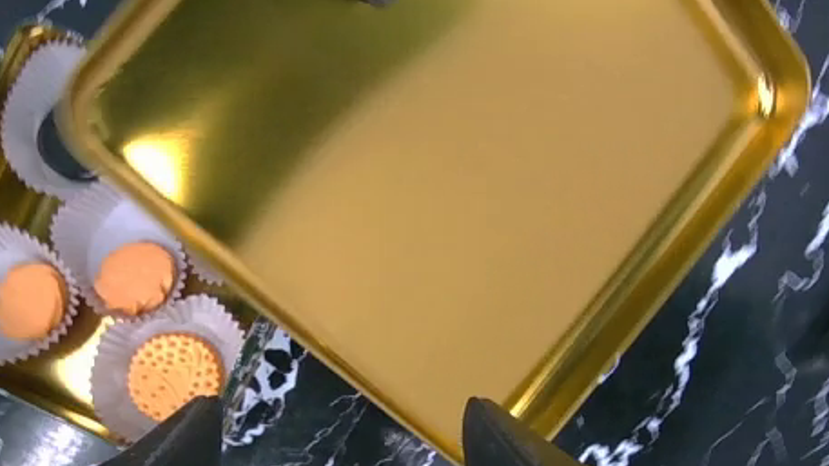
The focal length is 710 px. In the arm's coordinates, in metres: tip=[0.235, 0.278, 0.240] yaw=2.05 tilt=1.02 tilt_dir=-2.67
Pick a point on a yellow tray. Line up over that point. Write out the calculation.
Yellow tray: at (463, 180)
Spot straight below the gripper: (342, 424)
Gap right in the picture: about 0.038 m
Gap up in the picture: about 0.074 m
Picture right, in the arm's axes = (cos(yaw), sin(yaw)) = (cos(2.05), sin(2.05)) = (-0.461, 0.887)
Picture up, in the arm's axes = (-sin(yaw), cos(yaw)) = (-0.887, -0.461)
Move = gap right * picture right + gap up * picture up = 0.038 * (-0.461, 0.887) + 0.074 * (-0.887, -0.461) = (-0.083, 0.000) m
Target = tip + move = (0.235, 0.278) + (-0.083, 0.000) = (0.152, 0.278) m
Length of the move = sqrt((-0.083)^2 + 0.000^2) = 0.083 m
Lined up before the move (within 0.02 m)? 0.083 >= 0.02, so no
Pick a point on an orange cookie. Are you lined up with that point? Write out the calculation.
Orange cookie: at (178, 368)
Spot straight below the gripper: (342, 424)
Gap right in the picture: about -0.082 m
Gap up in the picture: about 0.028 m
Picture right, in the arm's axes = (cos(yaw), sin(yaw)) = (cos(2.05), sin(2.05)) = (-0.461, 0.887)
Picture up, in the arm's axes = (-sin(yaw), cos(yaw)) = (-0.887, -0.461)
Move = gap right * picture right + gap up * picture up = -0.082 * (-0.461, 0.887) + 0.028 * (-0.887, -0.461) = (0.013, -0.086) m
Target = tip + move = (0.235, 0.278) + (0.013, -0.086) = (0.248, 0.192) m
Length of the move = sqrt(0.013^2 + (-0.086)^2) = 0.087 m
Lined up (within 0.02 m)? 0.087 >= 0.02, so no
